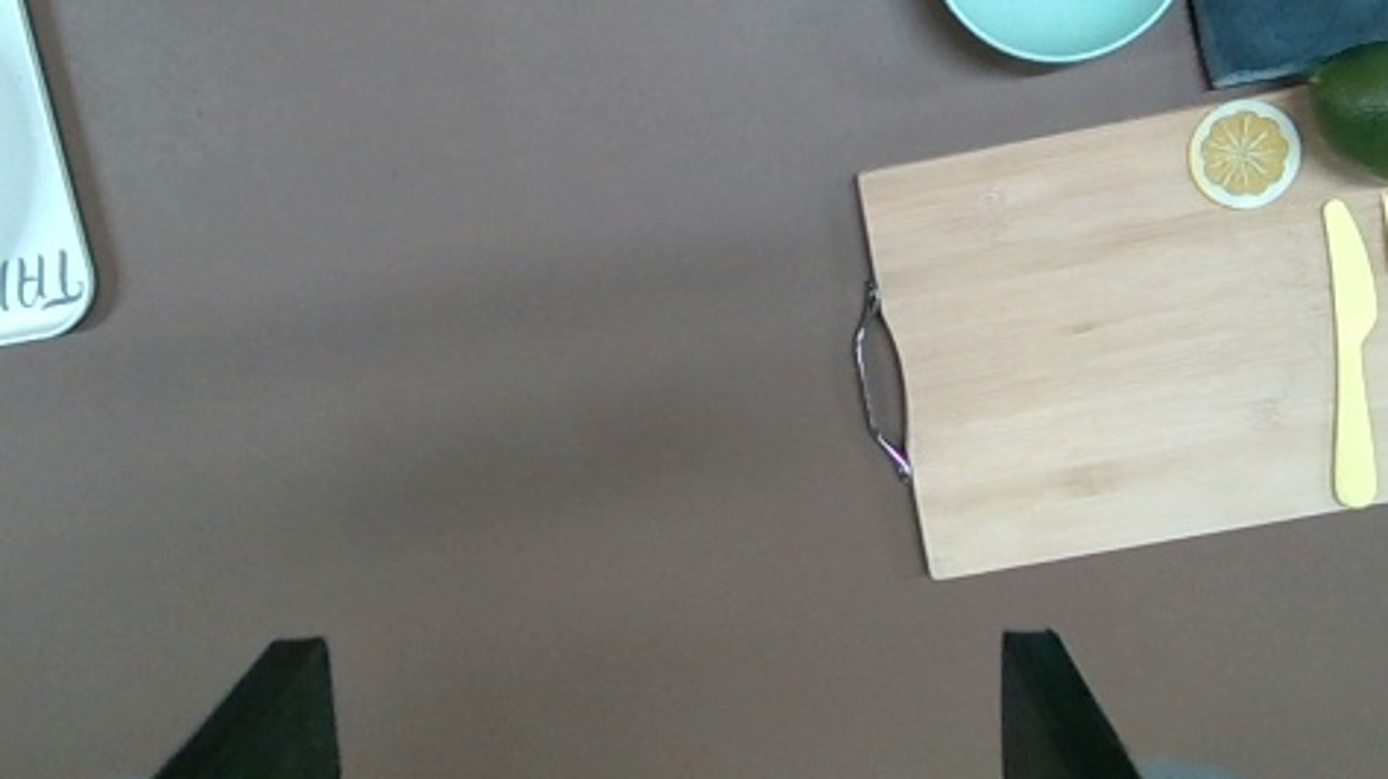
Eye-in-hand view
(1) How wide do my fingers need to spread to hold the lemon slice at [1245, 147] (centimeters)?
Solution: 6 centimeters.
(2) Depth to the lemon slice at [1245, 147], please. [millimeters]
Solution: 602 millimeters.
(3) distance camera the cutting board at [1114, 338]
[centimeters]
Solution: 62 centimeters.
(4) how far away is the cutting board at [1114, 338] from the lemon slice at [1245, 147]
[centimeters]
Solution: 12 centimeters.
